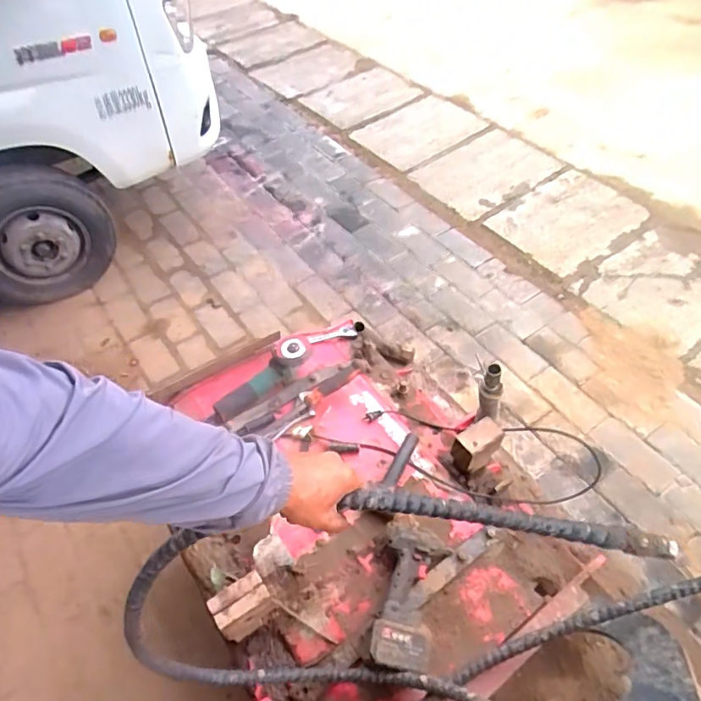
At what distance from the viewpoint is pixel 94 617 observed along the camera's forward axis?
170.7 cm

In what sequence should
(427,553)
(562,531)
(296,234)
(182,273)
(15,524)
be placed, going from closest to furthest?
(562,531) < (427,553) < (15,524) < (182,273) < (296,234)

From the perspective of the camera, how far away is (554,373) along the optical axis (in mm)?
2280

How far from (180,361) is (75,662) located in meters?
1.148

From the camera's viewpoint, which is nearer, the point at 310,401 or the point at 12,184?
the point at 310,401

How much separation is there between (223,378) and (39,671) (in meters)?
1.156

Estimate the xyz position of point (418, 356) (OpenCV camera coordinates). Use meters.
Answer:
(0.307, 0.025, 2.317)

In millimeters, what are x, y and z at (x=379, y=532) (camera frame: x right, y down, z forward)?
(66, 408, 1154)

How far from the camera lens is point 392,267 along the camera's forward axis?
269.4 cm

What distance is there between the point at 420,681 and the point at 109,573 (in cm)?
127.2

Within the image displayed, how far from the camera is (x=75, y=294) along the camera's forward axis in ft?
7.921

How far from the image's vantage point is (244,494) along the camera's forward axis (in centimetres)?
47.5

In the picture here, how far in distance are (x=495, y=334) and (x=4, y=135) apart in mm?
2102

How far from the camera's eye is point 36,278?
8.012ft

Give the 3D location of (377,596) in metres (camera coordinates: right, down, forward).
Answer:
(0.055, 0.510, 1.065)

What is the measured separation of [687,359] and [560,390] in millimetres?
661

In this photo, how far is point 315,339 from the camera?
159.4 cm

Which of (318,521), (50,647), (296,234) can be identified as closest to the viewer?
(318,521)

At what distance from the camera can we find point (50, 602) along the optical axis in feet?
5.535

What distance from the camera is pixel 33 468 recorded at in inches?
11.89

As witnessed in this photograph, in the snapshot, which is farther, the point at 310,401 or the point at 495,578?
the point at 310,401

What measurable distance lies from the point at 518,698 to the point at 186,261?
7.713ft
